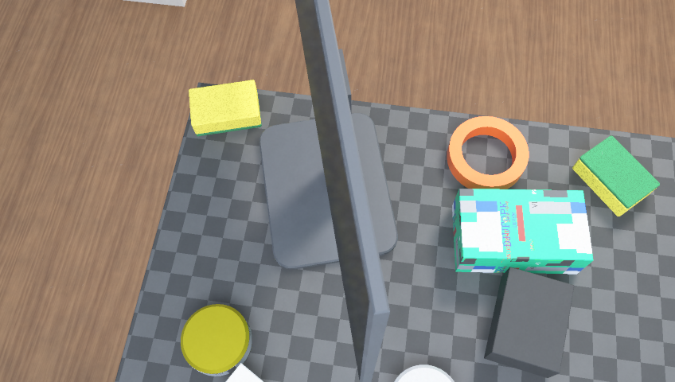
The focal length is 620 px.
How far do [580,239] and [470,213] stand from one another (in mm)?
138

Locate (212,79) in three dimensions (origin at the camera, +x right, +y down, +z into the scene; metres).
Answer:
(-0.379, -0.338, 1.868)

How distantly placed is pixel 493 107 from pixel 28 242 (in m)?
1.356

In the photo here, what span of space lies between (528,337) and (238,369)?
34.9cm

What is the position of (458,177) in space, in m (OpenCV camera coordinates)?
(0.169, -0.018, 0.866)

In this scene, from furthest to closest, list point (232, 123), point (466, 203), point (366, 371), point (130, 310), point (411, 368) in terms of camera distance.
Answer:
point (130, 310) > point (232, 123) > point (466, 203) > point (411, 368) > point (366, 371)

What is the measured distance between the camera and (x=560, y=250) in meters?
0.765

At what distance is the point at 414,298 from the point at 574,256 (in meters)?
0.206

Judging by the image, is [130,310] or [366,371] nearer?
[366,371]

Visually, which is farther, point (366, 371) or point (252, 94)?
point (252, 94)

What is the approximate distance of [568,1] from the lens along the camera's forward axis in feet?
6.433

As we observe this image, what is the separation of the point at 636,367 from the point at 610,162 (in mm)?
267

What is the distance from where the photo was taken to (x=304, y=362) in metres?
0.777

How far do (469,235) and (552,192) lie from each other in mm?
126

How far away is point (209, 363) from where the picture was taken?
2.444 feet

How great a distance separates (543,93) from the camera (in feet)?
5.993

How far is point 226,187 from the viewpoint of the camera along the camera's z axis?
87.6 cm

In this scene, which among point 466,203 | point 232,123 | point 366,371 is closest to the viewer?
point 366,371

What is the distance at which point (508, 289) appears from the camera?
76.0 cm

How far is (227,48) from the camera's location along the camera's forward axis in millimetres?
1913

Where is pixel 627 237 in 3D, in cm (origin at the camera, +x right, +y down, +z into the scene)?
(39.2, 6.3, 83.5)

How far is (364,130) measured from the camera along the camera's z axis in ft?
2.942
